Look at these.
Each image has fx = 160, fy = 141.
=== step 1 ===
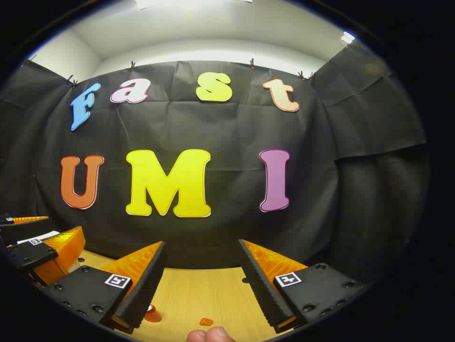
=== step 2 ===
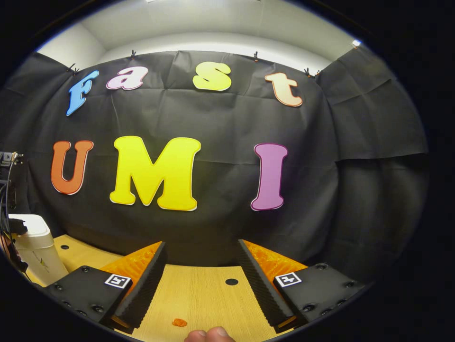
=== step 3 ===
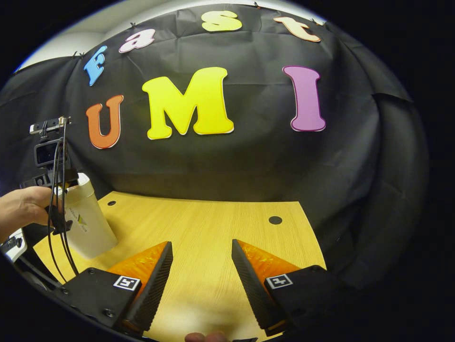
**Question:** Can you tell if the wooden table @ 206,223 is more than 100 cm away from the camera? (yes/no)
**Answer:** No.

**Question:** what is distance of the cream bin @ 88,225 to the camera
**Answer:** Approximately 27.2 cm.

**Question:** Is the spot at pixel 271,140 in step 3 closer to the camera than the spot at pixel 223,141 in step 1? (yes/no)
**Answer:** Yes.

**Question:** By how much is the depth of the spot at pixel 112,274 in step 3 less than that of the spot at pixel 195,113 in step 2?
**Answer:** 52.3 cm.

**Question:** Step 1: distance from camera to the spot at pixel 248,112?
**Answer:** Approximately 71.0 cm.

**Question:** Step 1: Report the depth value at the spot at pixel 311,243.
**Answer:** Approximately 67.4 cm.

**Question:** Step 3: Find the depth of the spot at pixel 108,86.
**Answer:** Approximately 45.9 cm.

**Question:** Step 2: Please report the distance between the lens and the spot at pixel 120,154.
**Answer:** Approximately 48.1 cm.

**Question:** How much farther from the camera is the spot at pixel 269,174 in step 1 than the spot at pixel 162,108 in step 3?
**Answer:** 11.7 cm.

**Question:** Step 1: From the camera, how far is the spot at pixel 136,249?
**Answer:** Approximately 49.9 cm.

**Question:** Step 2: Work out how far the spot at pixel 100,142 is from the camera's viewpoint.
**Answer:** Approximately 46.2 cm.

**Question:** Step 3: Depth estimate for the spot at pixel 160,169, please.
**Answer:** Approximately 62.3 cm.

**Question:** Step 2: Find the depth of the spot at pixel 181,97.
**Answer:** Approximately 57.8 cm.

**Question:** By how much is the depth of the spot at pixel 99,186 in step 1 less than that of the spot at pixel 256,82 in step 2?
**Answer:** 22.1 cm.

